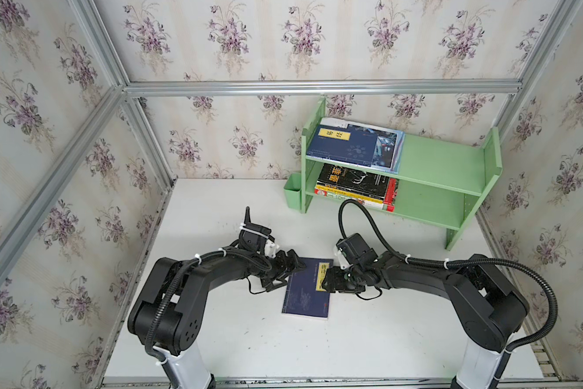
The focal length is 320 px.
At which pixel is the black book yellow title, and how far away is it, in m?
(343, 178), 0.997 m
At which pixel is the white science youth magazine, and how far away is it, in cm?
(388, 148), 93.8 cm
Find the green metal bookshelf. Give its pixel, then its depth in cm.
(433, 181), 85.2 cm
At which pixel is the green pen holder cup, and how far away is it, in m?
(292, 191), 1.077 m
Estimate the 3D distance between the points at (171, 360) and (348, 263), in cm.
43.6
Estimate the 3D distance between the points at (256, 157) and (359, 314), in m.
0.684
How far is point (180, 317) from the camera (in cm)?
48.1
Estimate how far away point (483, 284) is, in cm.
55.2
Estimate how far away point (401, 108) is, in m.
1.092
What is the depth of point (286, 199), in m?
1.125
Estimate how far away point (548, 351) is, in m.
0.886
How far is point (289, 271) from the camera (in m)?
0.852
